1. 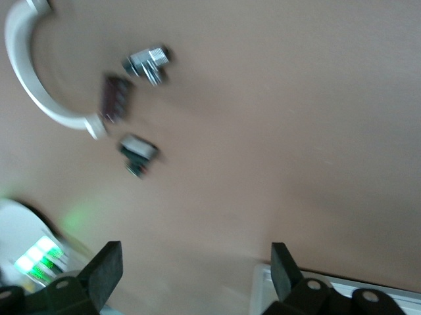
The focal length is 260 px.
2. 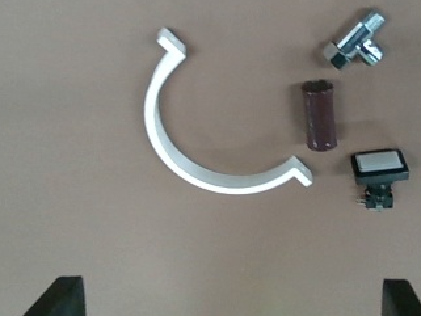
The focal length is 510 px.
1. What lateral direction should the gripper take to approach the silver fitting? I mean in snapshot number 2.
right
